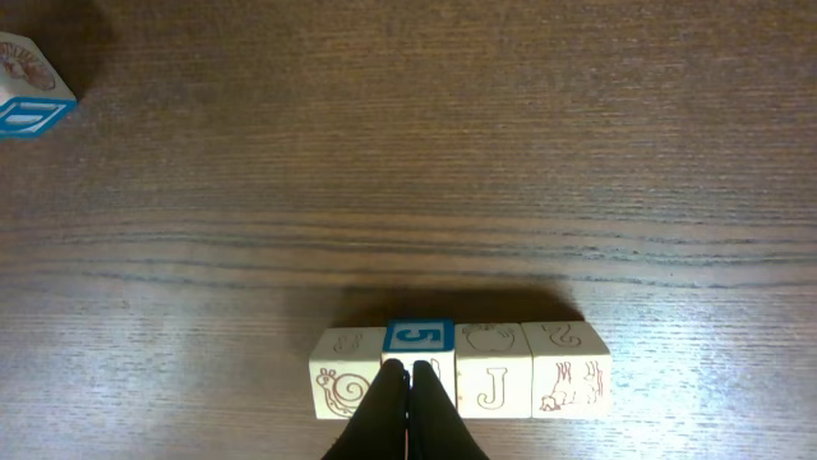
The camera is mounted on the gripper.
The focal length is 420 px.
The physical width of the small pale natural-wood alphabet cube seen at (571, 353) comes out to 30 millimeters.
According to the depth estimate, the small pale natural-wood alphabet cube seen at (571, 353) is 162 millimeters from the camera.
